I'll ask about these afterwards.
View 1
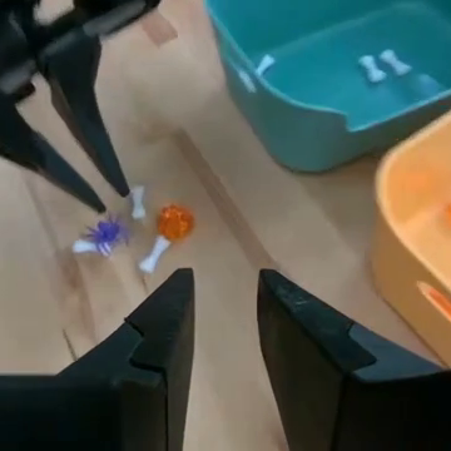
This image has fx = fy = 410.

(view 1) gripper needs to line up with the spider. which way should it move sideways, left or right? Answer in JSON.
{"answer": "left"}

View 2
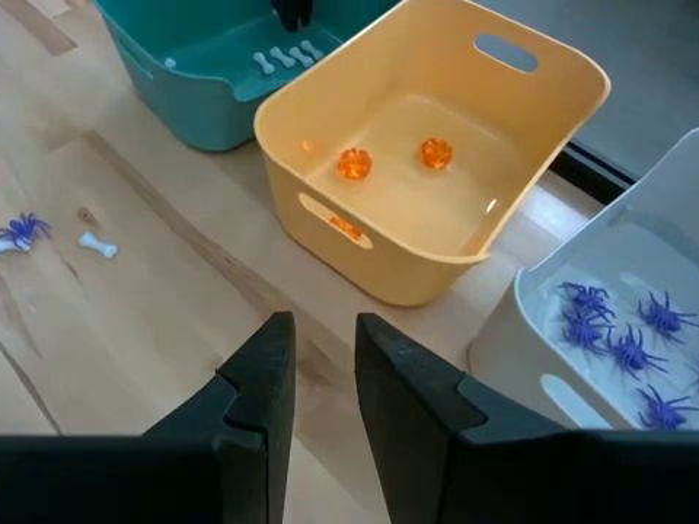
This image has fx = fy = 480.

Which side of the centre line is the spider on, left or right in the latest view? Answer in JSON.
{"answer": "right"}

